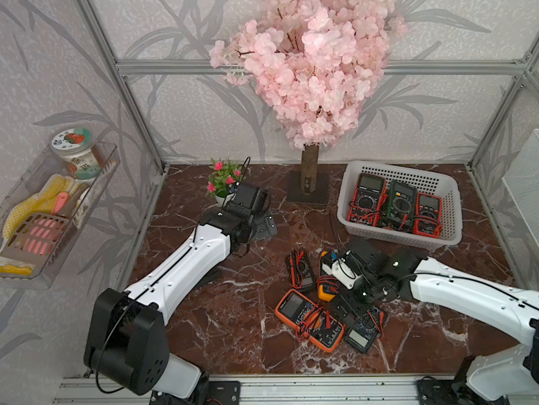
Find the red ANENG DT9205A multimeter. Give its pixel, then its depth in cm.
(367, 205), 100.3 cm
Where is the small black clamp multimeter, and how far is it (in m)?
(300, 274), 0.906 m
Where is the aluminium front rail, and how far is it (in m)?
(279, 395), 0.766 m
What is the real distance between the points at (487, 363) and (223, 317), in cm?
60.9
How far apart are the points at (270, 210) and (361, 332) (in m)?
0.376
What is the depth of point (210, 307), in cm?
89.3
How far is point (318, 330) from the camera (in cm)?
81.3
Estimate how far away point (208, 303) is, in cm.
90.2
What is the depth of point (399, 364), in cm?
80.4
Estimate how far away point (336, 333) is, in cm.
81.5
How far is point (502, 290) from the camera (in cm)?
48.0
